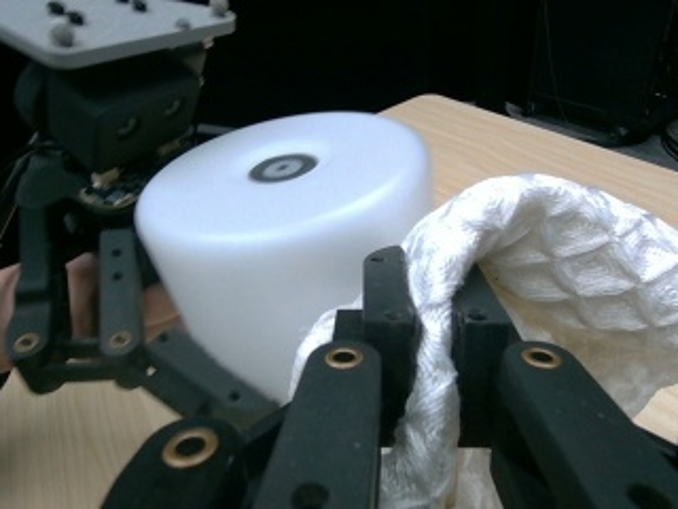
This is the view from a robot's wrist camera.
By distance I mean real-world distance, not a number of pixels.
As the crow flies, the point at x=435, y=98 to the point at x=109, y=32 is 22.8 inches.
The picture puts the point at x=382, y=88 at a depth of 51.6 inches.
The point at x=666, y=420 is at a depth of 9.6 inches.
